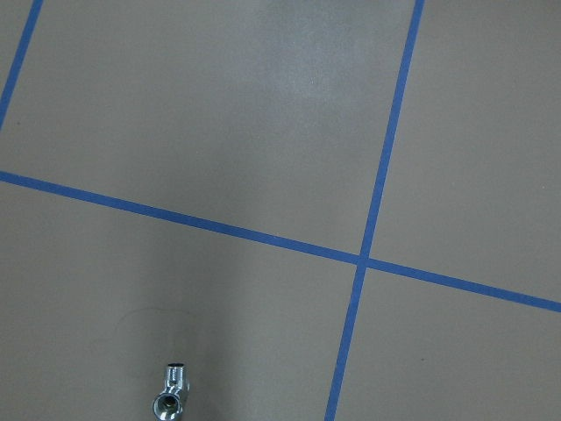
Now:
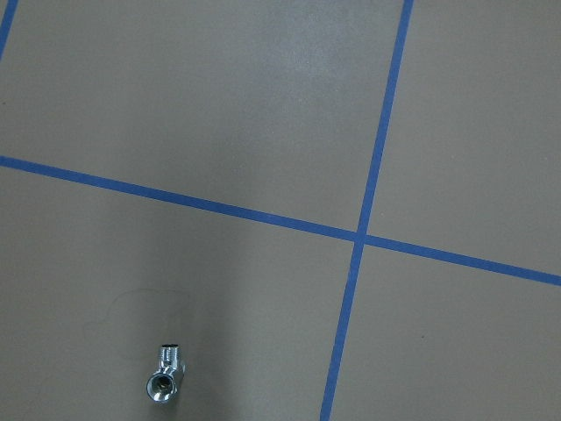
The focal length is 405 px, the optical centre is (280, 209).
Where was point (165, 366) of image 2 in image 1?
[170, 385]
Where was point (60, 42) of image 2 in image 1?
[74, 65]
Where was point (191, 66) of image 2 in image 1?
[201, 90]
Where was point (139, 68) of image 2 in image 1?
[151, 92]
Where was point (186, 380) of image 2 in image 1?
[190, 398]
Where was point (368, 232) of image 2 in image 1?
[371, 256]
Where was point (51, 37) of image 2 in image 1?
[66, 60]
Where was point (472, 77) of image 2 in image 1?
[473, 107]
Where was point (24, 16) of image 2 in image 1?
[40, 39]
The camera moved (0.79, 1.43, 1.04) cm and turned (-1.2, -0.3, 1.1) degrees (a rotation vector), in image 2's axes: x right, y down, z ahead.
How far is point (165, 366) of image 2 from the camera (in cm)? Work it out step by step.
In image 1: (170, 385)
Lens distortion: small
Corrected for the turn = (170, 385) rotated by (1.2, 0.3, -1.1) degrees = (177, 377)
Disparity in x = 177 - 165 = 12 px
Pixels from centre = 177 - 280 = -103 px
Depth = (focal length × move right - pixels from centre × move ahead) / disparity = (405 × 0.79 - (-103) × 1.04) / 12 = (319.95 - (-107.12)) / 12 = 427.07 / 12 = 35.6 cm
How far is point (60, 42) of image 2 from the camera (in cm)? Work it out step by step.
In image 1: (74, 65)
Lens distortion: small
Corrected for the turn = (74, 65) rotated by (1.2, 0.3, -1.1) degrees = (72, 60)
Disparity in y = 60 - 42 = 18 px
Pixels from centre = 60 - 209 = -149 px
Depth = (focal length × move down - pixels from centre × move ahead) / disparity = (405 × 1.43 - (-149) × 1.04) / 18 = (579.15 - (-154.96)) / 18 = 734.11 / 18 = 40.8 cm
